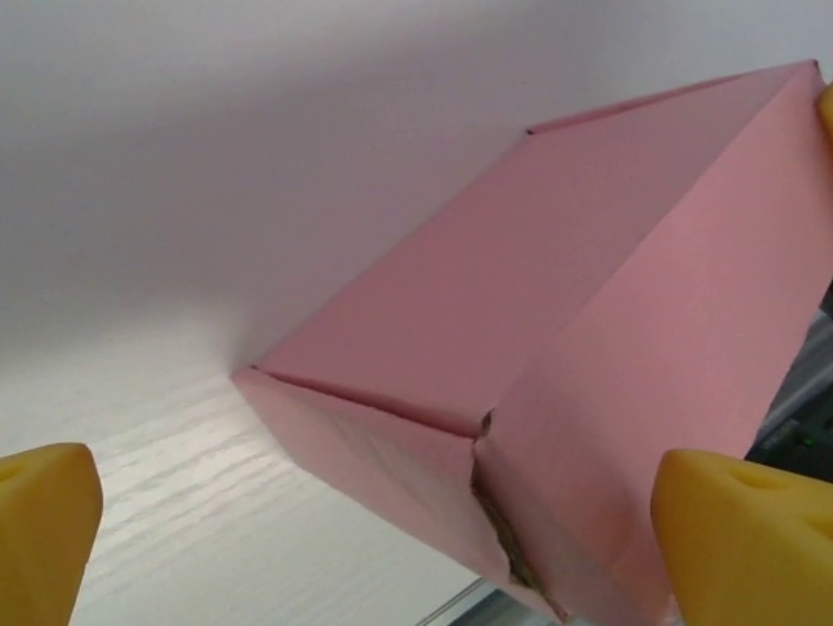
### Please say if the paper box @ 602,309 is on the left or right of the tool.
right

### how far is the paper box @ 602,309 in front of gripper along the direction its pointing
about 23mm

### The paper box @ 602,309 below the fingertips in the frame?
no

